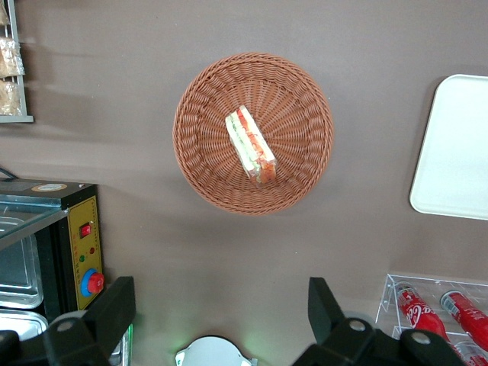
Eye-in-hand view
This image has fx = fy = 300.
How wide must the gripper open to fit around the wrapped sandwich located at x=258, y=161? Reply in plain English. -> I'd say 5.1 centimeters.
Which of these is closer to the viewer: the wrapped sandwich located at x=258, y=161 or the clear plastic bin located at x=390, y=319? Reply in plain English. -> The wrapped sandwich.
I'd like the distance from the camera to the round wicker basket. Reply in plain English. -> Its depth is about 56.3 centimeters.
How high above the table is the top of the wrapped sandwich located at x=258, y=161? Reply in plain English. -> Its top is 13.4 centimeters up.
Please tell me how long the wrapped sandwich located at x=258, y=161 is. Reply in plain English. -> Roughly 14.7 centimeters at its longest.
